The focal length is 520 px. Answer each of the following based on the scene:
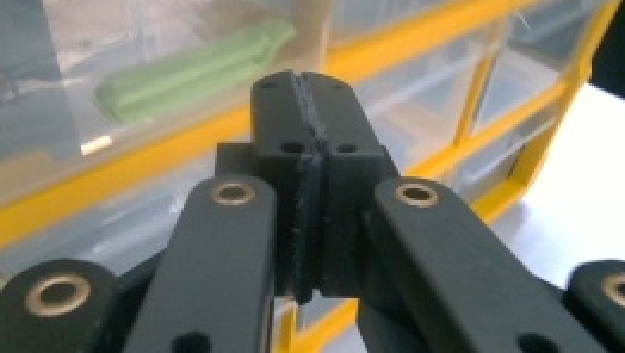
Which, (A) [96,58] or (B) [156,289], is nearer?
(B) [156,289]

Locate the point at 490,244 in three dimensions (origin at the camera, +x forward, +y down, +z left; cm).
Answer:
(7.4, 0.9, -2.4)

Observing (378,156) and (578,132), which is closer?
(378,156)

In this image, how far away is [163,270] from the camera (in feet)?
0.21

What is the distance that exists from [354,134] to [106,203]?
7.6cm

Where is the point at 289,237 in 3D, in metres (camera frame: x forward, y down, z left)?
(0.096, 0.011, 0.004)

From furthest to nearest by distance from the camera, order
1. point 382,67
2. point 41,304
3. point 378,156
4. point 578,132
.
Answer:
point 578,132, point 382,67, point 378,156, point 41,304

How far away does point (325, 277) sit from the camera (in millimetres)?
99

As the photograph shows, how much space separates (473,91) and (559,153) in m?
0.27

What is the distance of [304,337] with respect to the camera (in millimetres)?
312

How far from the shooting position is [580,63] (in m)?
0.36

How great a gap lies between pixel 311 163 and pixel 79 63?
6.3cm

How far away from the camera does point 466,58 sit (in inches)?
9.44

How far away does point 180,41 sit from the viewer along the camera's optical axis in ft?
0.44

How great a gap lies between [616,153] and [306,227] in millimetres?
511

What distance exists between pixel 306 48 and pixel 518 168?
0.31m

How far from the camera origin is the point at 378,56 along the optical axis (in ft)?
0.64

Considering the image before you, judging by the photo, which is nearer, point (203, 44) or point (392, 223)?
point (392, 223)

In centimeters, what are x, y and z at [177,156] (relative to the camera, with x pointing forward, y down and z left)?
(14.8, -0.6, 4.0)

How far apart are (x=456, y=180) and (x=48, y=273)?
28.3 centimetres

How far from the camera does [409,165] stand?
28.3 centimetres

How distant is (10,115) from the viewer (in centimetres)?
11.0

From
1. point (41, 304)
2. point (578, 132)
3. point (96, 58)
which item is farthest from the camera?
point (578, 132)
